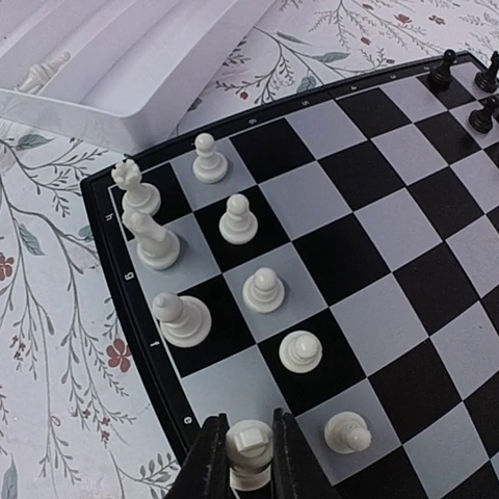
**Question:** What lateral and vertical jog brings the TCP onto the line toward the white compartmented tray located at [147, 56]? In millimetres, please. Say it as you would aloud.
**Answer:** Seventy millimetres left; one hundred sixteen millimetres up

**Question:** Which one is the hand closer to, the black chessmen located at [487, 78] or the board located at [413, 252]?
**Answer:** The board

**Question:** how far forward along the approach axis is the white compartmented tray relative to the finger tips
In millimetres, please. Say it as you would aloud.
**Answer:** One hundred ninety-seven millimetres

